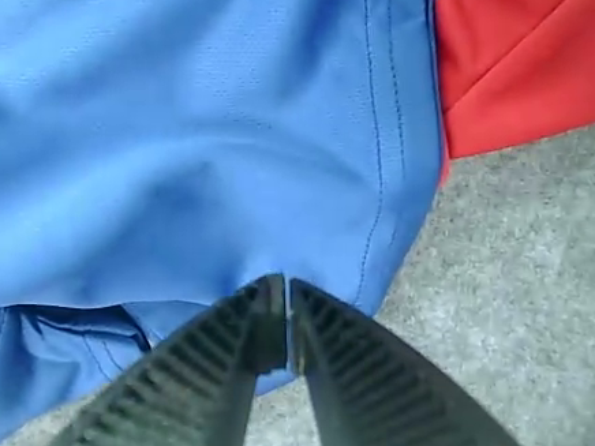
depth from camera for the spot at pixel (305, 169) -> 18.1 centimeters
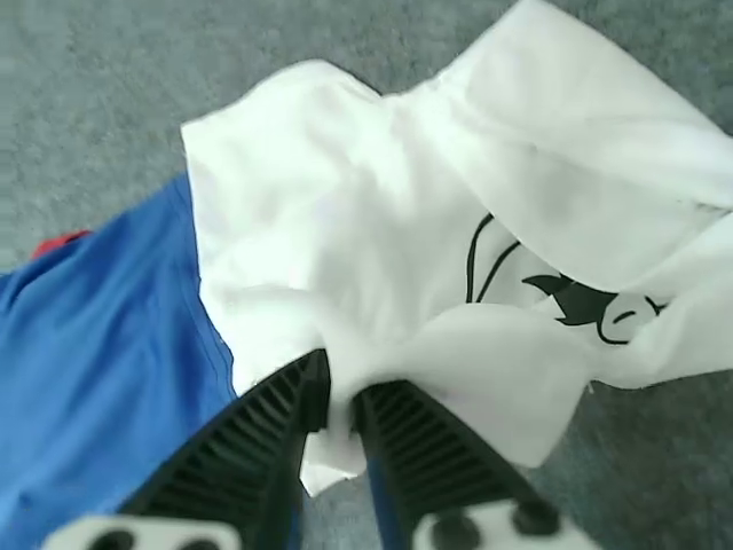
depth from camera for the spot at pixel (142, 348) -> 26.9 centimeters
